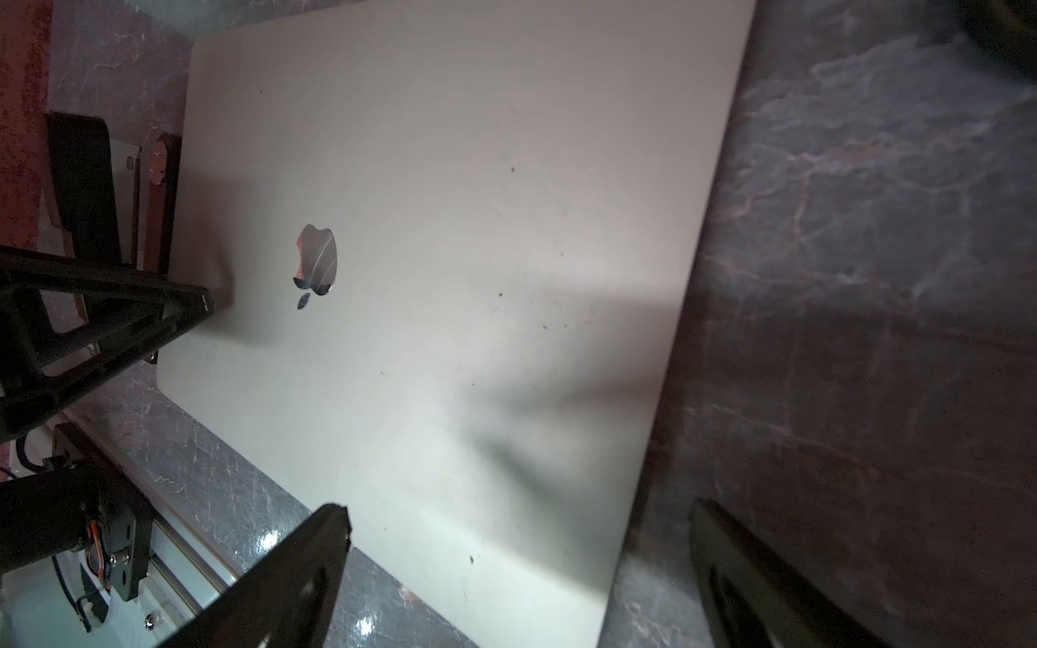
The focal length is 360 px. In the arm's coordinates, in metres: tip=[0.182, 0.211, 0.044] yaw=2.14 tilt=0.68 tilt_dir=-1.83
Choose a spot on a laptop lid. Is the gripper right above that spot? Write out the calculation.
Laptop lid: pixel (448, 225)
Going straight down, the gripper lands at: (555, 484)
Error right in the picture: about -0.038 m
Error up in the picture: about 0.083 m
Picture right, in the arm's axes = (cos(yaw), sin(yaw)) = (cos(2.14), sin(2.14)) = (-0.539, 0.842)
Picture up, in the arm's axes = (-sin(yaw), cos(yaw)) = (-0.842, -0.539)
Move = error right * picture right + error up * picture up = -0.038 * (-0.539, 0.842) + 0.083 * (-0.842, -0.539) = (-0.049, -0.077) m
New position = tip + move = (0.182, 0.211) + (-0.049, -0.077) = (0.133, 0.134) m
Length of the move = sqrt((-0.049)^2 + (-0.077)^2) = 0.091 m
Lined up (within 0.02 m)? 0.091 >= 0.02, so no
